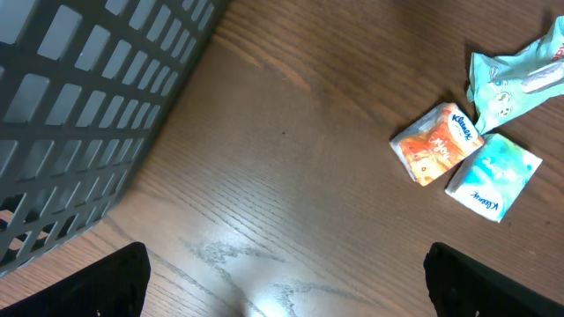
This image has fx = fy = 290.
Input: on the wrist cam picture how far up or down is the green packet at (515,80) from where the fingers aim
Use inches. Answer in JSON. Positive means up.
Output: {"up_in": 0.9}
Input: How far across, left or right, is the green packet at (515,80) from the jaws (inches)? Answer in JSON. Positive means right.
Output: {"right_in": 8.5}
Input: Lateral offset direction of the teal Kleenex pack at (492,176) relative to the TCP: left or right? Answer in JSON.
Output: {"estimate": "right"}
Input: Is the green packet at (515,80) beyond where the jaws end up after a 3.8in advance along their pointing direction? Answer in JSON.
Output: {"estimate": true}
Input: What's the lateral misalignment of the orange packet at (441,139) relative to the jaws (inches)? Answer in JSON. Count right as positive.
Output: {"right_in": 5.9}
